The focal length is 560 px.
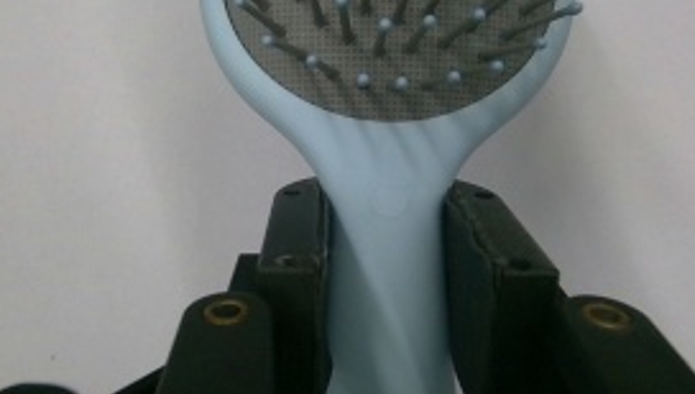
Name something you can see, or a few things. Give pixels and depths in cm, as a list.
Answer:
- blue hairbrush (397, 39): 8.9 cm

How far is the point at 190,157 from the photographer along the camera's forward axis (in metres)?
0.168

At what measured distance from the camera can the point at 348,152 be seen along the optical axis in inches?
3.48

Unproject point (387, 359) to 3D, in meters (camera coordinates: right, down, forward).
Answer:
(0.006, 0.024, 0.082)

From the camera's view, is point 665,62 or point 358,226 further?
point 665,62

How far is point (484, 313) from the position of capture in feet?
0.242

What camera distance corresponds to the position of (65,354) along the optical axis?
15.4 cm

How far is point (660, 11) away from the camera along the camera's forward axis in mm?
190

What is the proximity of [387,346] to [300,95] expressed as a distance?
0.040 meters

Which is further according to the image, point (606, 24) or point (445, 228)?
point (606, 24)

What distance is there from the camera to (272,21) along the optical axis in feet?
0.275

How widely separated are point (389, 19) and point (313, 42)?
0.013 m

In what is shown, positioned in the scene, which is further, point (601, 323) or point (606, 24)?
point (606, 24)

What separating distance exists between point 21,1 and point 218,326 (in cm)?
16.4

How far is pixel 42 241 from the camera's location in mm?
160

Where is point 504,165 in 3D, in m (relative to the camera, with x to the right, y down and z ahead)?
(0.048, -0.010, 0.174)

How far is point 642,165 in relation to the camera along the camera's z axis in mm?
177

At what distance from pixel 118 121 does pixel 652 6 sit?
18.1cm
